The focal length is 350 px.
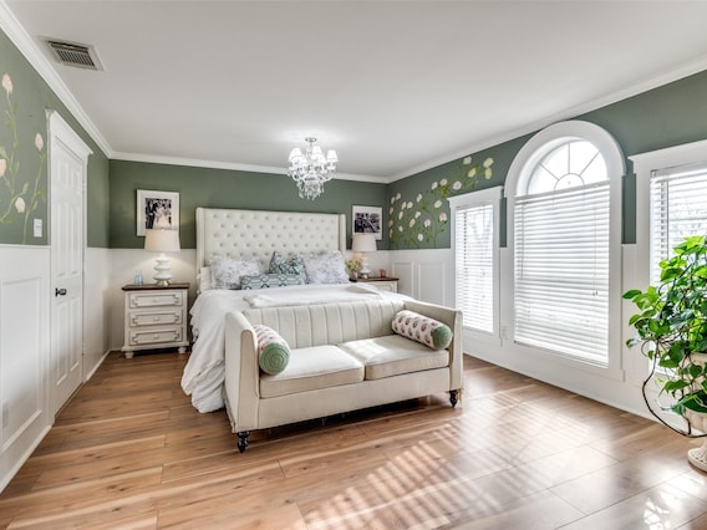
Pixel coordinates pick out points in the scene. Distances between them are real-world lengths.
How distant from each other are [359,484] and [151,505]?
1.02 metres

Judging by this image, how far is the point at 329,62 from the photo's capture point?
7.55 feet

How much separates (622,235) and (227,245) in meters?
4.29

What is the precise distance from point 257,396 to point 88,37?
2.35 metres

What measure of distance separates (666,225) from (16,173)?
4214mm

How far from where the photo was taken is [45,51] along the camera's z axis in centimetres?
209

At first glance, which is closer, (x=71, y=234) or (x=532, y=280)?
(x=71, y=234)

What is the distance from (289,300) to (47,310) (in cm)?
170

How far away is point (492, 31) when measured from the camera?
6.61 ft

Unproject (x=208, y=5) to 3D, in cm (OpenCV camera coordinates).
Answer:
(-74, -132, 175)

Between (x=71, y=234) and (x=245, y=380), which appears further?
(x=71, y=234)

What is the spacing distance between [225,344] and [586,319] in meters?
3.02

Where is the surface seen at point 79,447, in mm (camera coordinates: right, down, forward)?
(-1713, 1136, 2106)

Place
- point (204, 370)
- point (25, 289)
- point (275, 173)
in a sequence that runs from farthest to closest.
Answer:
point (275, 173), point (204, 370), point (25, 289)

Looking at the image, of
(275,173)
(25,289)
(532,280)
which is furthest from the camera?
(275,173)

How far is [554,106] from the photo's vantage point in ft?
10.0

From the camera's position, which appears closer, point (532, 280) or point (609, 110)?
point (609, 110)

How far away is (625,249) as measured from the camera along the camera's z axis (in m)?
2.79

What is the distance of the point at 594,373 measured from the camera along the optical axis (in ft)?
9.77

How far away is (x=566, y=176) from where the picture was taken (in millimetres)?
3330

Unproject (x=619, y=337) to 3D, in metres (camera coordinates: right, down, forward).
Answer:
(2.09, 0.58, 2.84)

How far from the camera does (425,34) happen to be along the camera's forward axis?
202 cm

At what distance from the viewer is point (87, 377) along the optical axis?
3239 mm
